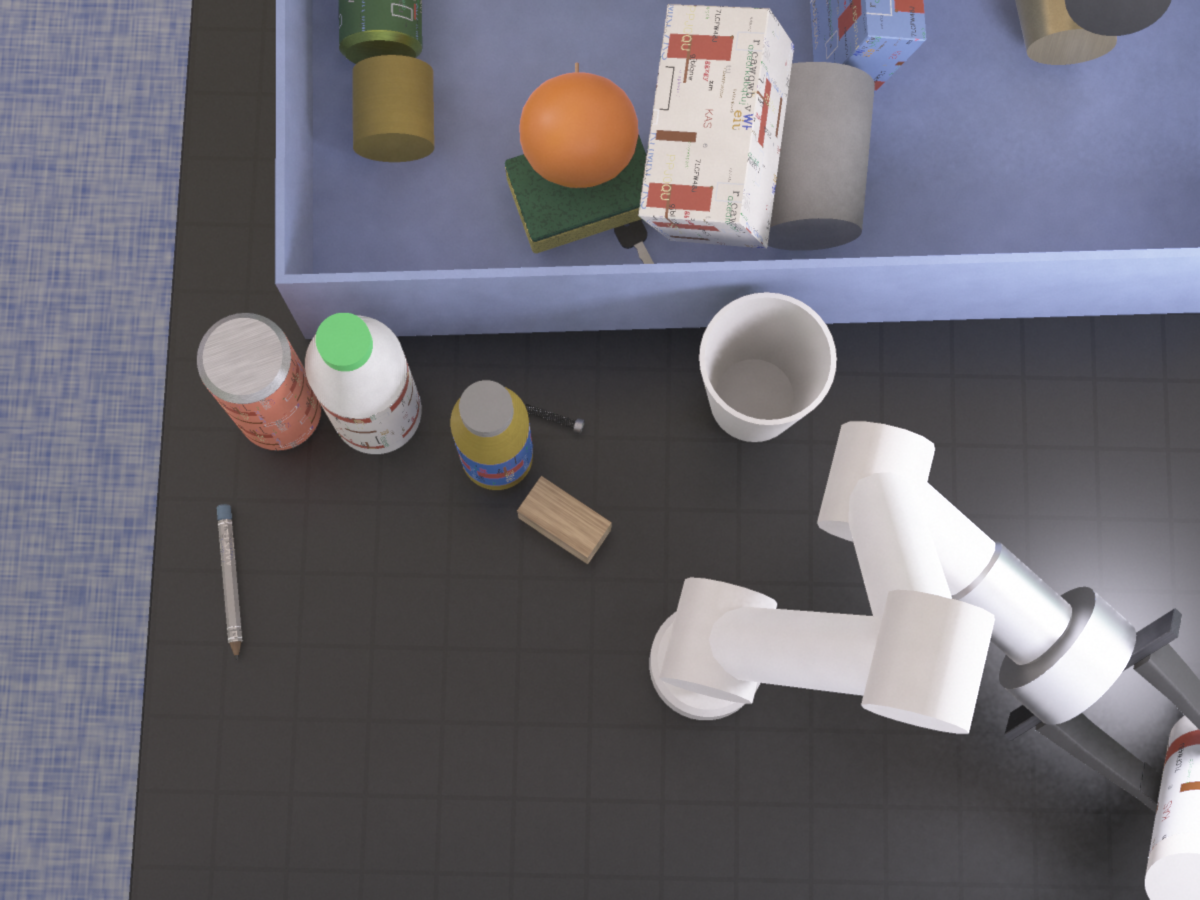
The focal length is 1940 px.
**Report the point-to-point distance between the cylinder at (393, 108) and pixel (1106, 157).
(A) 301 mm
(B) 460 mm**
(B) 460 mm

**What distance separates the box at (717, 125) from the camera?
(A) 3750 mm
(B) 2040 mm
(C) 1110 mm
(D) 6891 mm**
(C) 1110 mm

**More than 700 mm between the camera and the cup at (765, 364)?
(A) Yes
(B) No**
(A) Yes

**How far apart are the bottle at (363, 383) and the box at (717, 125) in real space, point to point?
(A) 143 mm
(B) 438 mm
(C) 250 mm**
(C) 250 mm

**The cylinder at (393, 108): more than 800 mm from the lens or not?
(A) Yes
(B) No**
(A) Yes

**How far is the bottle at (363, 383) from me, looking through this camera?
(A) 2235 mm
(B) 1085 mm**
(B) 1085 mm

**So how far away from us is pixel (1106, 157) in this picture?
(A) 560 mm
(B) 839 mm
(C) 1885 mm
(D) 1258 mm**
(D) 1258 mm

